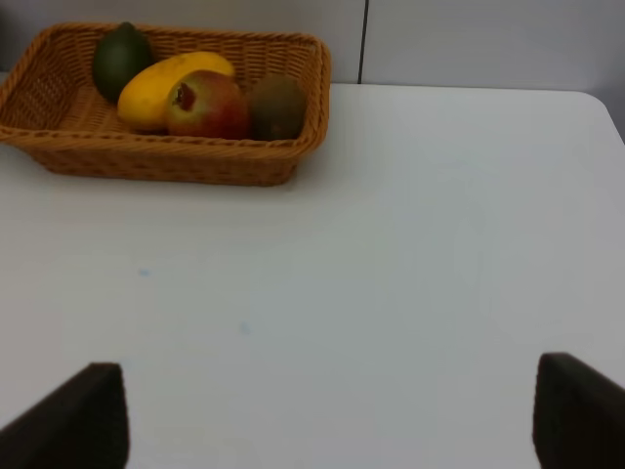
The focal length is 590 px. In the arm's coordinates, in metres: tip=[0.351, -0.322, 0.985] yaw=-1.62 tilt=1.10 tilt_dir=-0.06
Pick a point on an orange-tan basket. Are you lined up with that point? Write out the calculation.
Orange-tan basket: pixel (147, 162)
Spot straight below the gripper: below the image
Error right in the image ~ -0.147 m
Error up in the image ~ 0.341 m
Image right, in the arm's axes = (cos(yaw), sin(yaw)) = (cos(-1.62), sin(-1.62)) = (-0.049, -0.999)
Image up, in the arm's axes = (-sin(yaw), cos(yaw)) = (0.999, -0.049)
Move = error right * image right + error up * image up = -0.147 * (-0.049, -0.999) + 0.341 * (0.999, -0.049) = (0.348, 0.130) m
New position = tip + move = (0.351, -0.322) + (0.348, 0.130) = (0.699, -0.192) m
Length of the move = sqrt(0.348**2 + 0.130**2) = 0.371 m
Lined up (within 0.02 m)? 0.371 >= 0.02, so no
